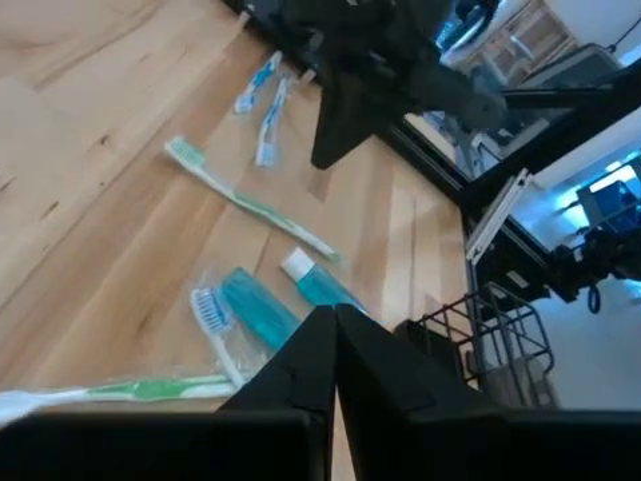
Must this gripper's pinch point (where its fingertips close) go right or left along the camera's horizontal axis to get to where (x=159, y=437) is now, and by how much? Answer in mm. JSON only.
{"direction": "left", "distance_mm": 17}

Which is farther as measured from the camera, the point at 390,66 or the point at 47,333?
the point at 390,66

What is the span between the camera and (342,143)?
0.310m

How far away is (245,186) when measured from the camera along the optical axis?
0.384 m

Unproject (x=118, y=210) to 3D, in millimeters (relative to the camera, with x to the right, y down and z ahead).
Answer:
(-138, -20, 287)

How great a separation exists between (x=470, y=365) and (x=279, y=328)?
9.69 inches

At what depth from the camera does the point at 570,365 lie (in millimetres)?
2750

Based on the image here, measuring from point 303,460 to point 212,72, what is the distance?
46.7 centimetres

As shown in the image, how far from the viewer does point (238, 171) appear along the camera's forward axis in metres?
0.390

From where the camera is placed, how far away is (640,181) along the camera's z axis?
418.9 cm

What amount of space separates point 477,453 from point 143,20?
1.574 feet

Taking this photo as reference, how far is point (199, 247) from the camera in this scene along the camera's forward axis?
317 mm

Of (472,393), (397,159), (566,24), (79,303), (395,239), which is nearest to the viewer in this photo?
(472,393)

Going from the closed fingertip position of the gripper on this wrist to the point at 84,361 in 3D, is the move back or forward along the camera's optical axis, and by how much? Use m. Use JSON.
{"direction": "forward", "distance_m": 0.116}

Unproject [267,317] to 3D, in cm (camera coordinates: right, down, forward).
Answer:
(-3.9, 5.7, 31.8)

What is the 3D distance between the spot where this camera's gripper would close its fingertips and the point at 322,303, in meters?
0.254

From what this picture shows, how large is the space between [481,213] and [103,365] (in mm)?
575

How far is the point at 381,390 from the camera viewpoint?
67 mm

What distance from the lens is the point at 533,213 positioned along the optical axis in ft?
13.083

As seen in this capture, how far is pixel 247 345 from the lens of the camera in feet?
0.983

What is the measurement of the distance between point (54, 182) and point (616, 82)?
61.0 cm

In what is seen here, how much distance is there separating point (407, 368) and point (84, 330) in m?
0.220

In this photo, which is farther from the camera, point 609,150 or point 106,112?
point 609,150

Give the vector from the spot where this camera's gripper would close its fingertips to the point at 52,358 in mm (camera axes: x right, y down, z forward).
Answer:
(-144, 41, 106)

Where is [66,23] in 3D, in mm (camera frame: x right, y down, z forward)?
(-211, -180, 346)

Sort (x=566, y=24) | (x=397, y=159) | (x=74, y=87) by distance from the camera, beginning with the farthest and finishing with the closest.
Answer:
(x=566, y=24)
(x=397, y=159)
(x=74, y=87)

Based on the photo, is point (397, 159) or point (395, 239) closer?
point (395, 239)
